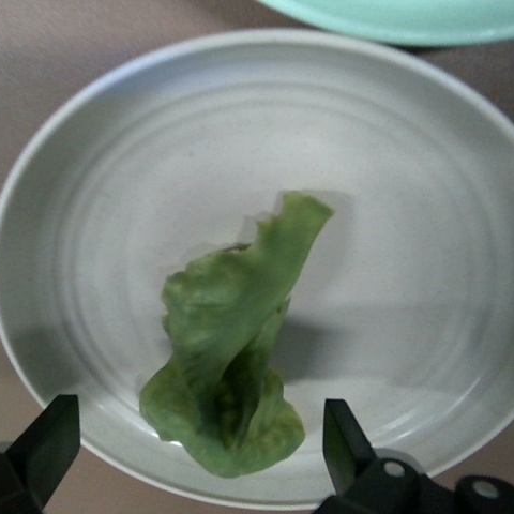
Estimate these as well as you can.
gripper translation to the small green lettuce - 0.5 cm right / 1.3 cm up / 1.3 cm back
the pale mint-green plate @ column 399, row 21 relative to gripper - 5.2 cm right / 12.5 cm up / 5.4 cm back
